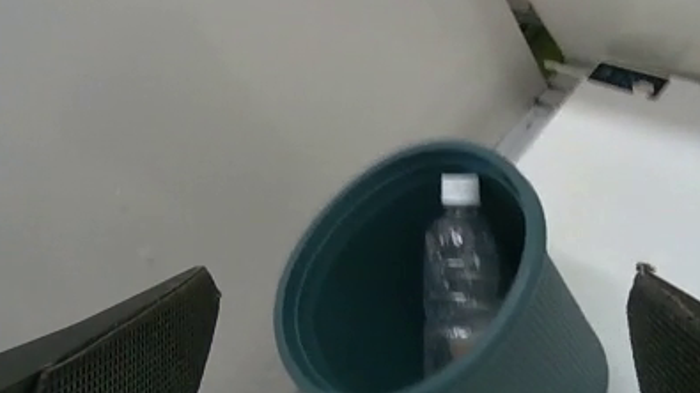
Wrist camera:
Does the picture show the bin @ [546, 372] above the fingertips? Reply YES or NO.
NO
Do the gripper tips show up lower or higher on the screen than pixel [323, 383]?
higher
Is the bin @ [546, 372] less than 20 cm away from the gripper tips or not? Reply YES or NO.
NO
